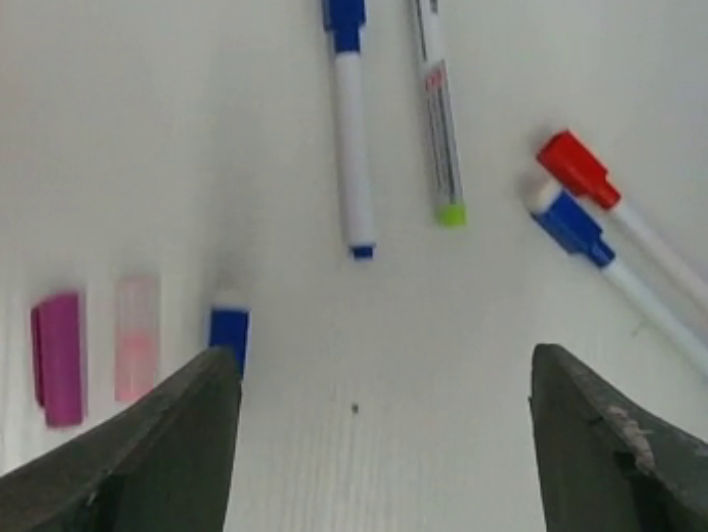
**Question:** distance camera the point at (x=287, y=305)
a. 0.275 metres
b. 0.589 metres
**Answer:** a

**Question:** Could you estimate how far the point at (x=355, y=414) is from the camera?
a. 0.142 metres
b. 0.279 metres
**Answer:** b

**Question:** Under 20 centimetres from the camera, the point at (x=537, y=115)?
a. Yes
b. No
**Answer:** b

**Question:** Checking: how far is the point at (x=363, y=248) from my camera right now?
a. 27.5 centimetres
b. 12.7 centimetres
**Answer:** a

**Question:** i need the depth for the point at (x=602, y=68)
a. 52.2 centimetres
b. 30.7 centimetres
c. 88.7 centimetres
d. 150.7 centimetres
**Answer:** b

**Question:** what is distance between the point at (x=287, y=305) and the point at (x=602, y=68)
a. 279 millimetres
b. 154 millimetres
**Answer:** b

